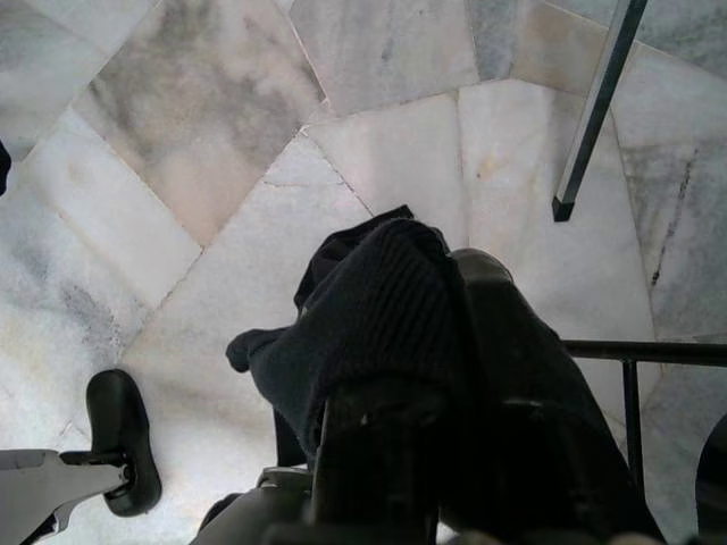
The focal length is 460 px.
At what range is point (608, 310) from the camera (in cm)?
66.0

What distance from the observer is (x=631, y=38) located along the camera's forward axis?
18.61 inches

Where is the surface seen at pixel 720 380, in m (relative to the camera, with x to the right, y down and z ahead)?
(0.510, 0.156, 0.644)

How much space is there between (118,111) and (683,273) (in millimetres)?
887

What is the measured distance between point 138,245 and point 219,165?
0.170 m

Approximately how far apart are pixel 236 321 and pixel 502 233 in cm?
41.1

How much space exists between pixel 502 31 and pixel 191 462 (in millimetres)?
801

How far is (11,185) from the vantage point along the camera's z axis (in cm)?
69.0

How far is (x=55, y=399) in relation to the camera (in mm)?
652

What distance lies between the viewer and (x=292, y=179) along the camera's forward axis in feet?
2.252

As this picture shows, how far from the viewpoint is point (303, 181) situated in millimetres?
686

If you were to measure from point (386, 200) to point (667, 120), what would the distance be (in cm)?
45.3

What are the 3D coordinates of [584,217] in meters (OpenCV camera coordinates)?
(0.333, -0.080, 0.678)

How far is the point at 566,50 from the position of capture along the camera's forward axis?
71.0cm

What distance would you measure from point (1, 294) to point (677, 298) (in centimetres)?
99.1

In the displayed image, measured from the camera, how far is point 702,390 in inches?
25.28

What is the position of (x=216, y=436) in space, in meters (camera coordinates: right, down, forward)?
(-0.206, 0.235, 0.645)

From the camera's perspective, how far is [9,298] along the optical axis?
0.669m
